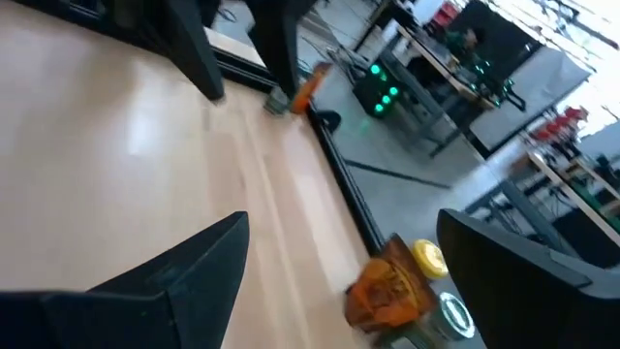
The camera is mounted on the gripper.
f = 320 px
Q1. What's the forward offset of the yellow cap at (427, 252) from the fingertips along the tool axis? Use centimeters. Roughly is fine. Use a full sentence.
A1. The remaining forward travel before the fingers are even with the yellow cap at (427, 252) is 22 centimeters.

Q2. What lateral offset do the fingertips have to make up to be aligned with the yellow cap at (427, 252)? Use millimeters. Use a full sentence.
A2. For the fingers to line up with the yellow cap at (427, 252), the hand should shift 128 millimeters to the right.

